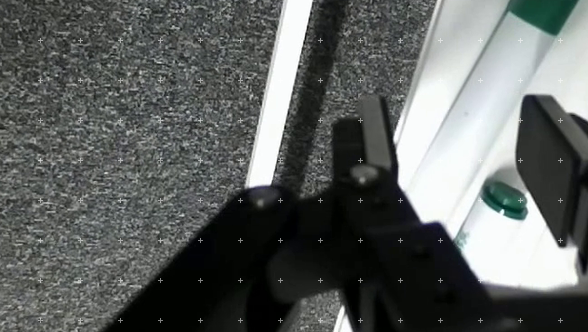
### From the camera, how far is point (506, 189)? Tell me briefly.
The camera sees point (506, 189) at a depth of 213 millimetres.

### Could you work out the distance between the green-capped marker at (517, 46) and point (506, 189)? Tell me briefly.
The vector from the green-capped marker at (517, 46) to point (506, 189) has a length of 60 millimetres.

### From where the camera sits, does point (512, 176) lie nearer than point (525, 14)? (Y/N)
N.

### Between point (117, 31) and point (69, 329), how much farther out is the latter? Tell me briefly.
Relative to the camera, point (69, 329) is deeper than point (117, 31) by 218 millimetres.

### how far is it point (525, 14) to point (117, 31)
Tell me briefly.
Straight-line distance, point (525, 14) to point (117, 31): 717 millimetres.

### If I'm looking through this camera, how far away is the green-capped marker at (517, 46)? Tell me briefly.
From the viewpoint of this photo, the green-capped marker at (517, 46) is 174 millimetres away.

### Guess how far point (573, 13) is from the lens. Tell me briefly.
The distance from the camera to point (573, 13) is 185 millimetres.

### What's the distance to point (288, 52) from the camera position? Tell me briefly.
Point (288, 52) appears at a camera distance of 861 millimetres.

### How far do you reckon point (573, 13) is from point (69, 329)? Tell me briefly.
In the real scene, point (573, 13) and point (69, 329) are separated by 1000 millimetres, point to point.

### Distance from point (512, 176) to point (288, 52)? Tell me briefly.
The estimated distance from point (512, 176) to point (288, 52) is 671 millimetres.

